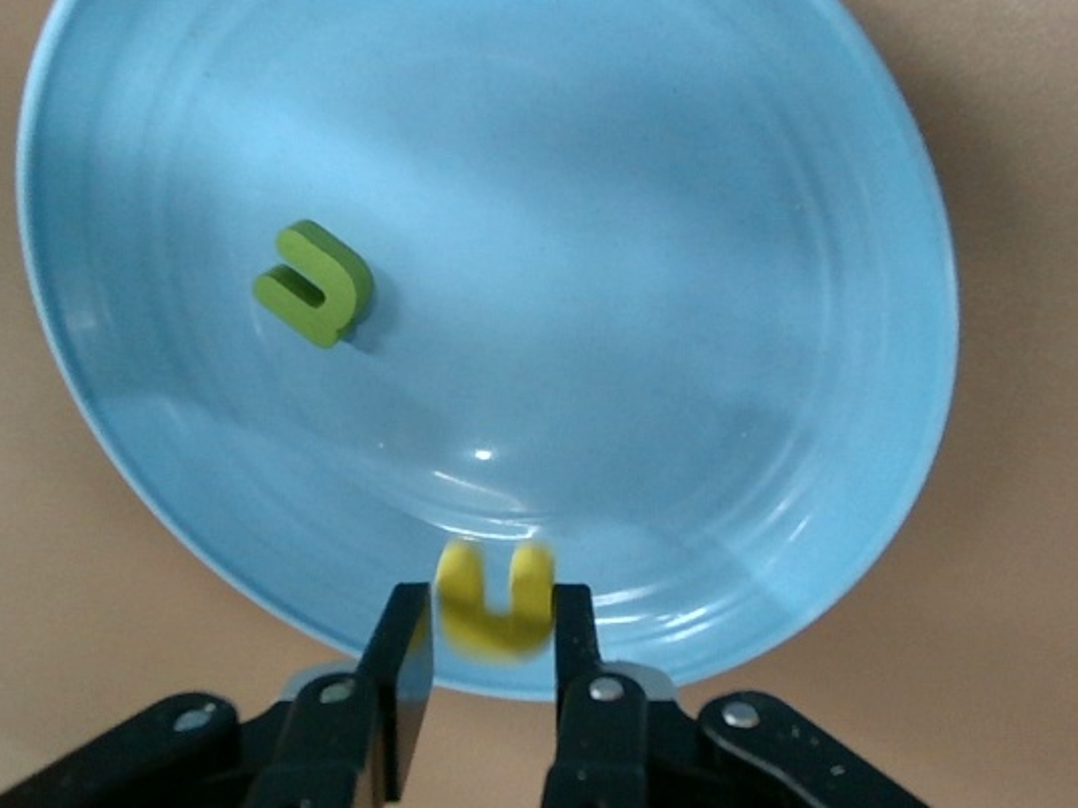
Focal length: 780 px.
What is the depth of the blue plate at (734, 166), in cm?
15.9
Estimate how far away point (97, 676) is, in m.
0.283
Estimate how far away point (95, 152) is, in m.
0.166
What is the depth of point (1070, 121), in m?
0.138
